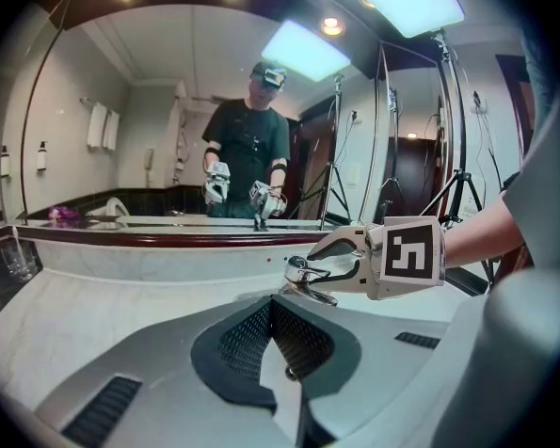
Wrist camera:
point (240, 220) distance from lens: 84.3 cm
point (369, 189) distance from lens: 84.6 cm
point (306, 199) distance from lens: 95.8 cm
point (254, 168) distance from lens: 85.3 cm
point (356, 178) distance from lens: 92.3 cm
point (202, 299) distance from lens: 26.7 cm
